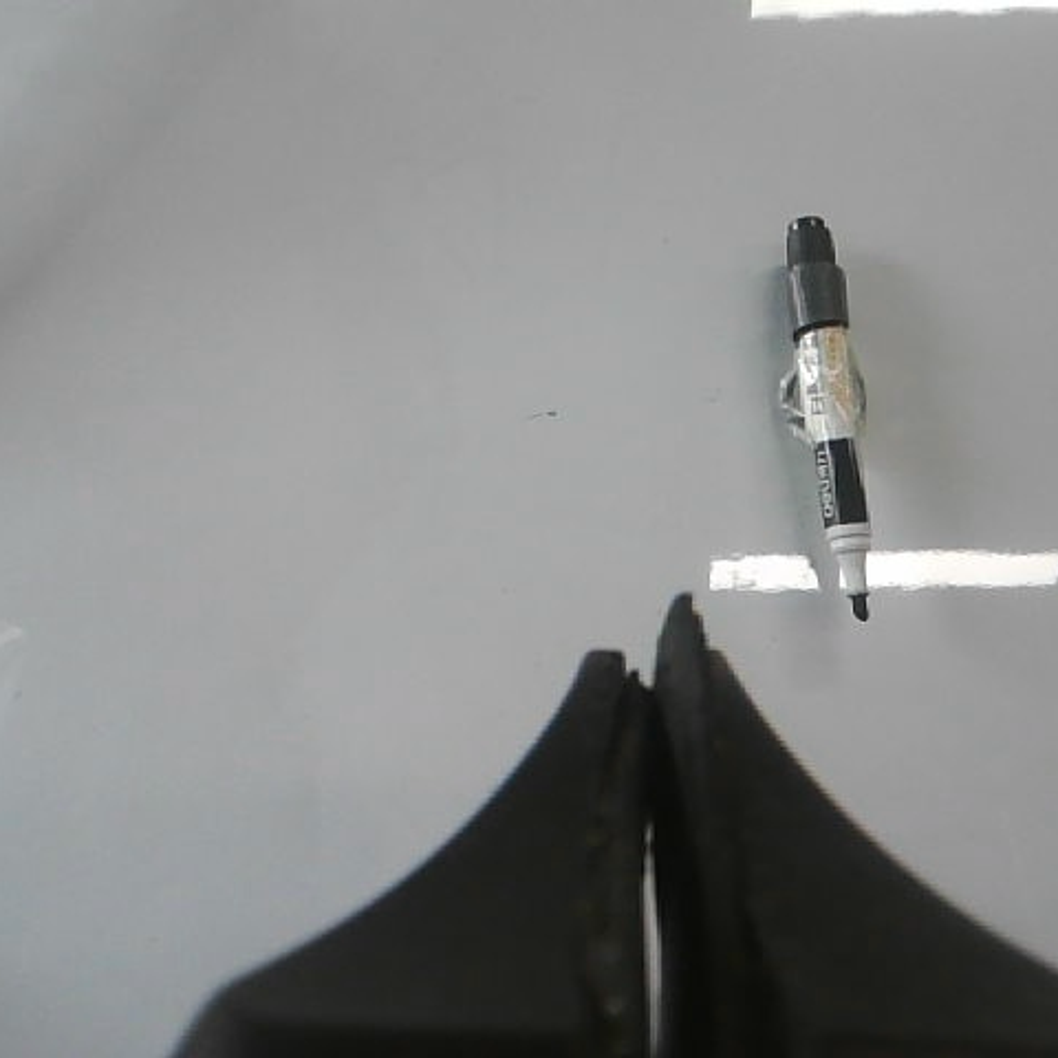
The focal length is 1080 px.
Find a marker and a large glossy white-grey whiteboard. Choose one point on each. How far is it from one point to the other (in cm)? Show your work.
Marker: at (821, 391), depth ≈ 35.6 cm
Large glossy white-grey whiteboard: at (371, 351), depth ≈ 38.0 cm
Difference across the image ≈ 15.5 cm
Depth difference = 38.0 − 35.6 = 2.4 cm
Distance = √(difference across the image² + depth difference²) = √(15.5² + 2.4²) = 15.7 cm
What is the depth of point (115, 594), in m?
0.36
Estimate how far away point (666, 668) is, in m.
0.12
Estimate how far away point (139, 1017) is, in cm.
34.3
